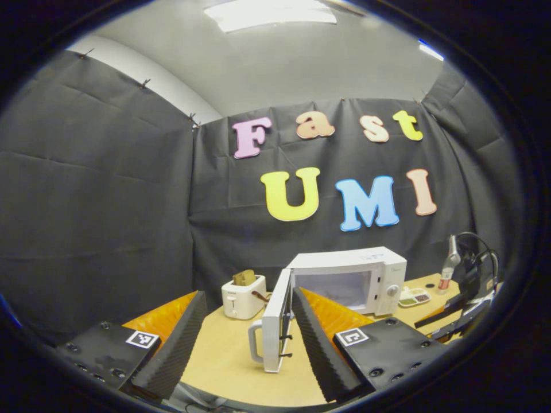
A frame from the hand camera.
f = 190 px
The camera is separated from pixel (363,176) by 100.8 centimetres.
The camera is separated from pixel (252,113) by 134.8 centimetres.
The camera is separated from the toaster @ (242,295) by 62.5 centimetres.
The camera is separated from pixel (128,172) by 70.2 centimetres.
